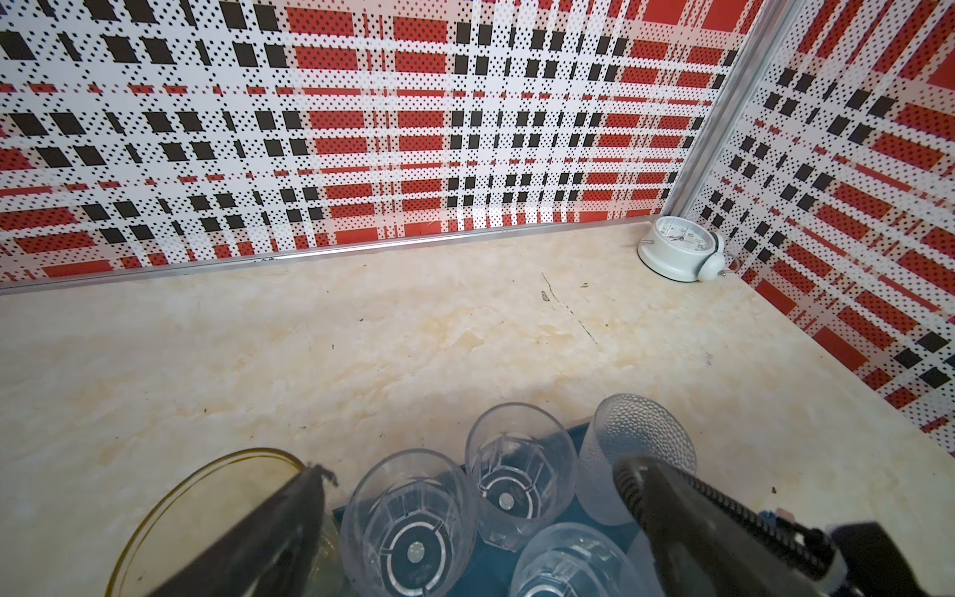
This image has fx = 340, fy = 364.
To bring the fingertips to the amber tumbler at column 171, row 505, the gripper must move 150mm left, 70mm down and 39mm forward.
